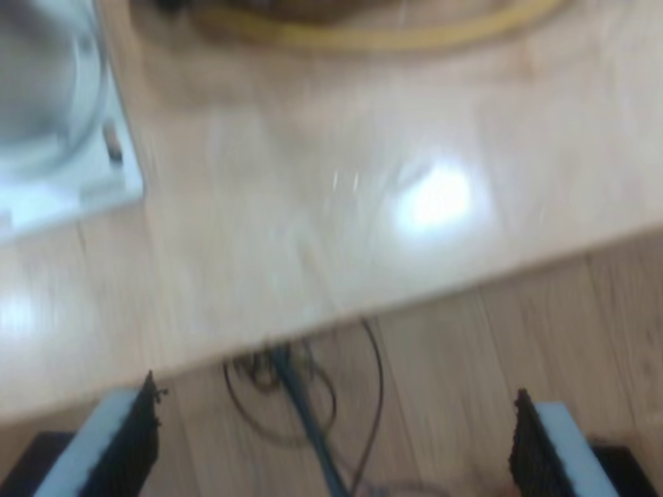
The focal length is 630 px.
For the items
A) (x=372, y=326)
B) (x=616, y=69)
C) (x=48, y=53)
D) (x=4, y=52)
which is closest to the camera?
(x=4, y=52)

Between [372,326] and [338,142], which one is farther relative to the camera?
[372,326]

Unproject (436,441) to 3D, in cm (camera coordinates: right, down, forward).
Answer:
(19.5, 39.1, 126.9)

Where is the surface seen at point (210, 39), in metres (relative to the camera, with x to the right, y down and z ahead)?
(-0.081, -0.130, 0.398)

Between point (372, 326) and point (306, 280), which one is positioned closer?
point (306, 280)

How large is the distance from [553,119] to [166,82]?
245mm

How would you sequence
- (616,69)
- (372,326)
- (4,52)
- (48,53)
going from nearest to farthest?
(4,52), (48,53), (616,69), (372,326)

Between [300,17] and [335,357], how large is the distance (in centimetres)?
95.4

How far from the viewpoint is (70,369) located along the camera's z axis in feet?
1.339

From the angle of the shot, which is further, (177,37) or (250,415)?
(250,415)

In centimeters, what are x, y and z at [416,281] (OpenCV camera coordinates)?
(5.0, 2.2, 40.2)

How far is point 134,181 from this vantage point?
402 millimetres

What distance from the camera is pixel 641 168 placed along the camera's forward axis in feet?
1.297

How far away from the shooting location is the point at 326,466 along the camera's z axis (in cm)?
127.3

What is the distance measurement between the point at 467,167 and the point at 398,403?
94.6cm

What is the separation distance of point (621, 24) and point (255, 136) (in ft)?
0.780

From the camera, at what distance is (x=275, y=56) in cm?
39.8

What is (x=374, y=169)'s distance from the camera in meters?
0.400

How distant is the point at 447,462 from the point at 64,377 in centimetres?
100.7

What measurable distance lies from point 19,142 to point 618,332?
3.898ft

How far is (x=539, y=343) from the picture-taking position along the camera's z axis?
1.273 metres

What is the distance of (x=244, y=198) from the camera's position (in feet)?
1.327

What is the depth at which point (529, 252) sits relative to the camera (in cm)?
40.0
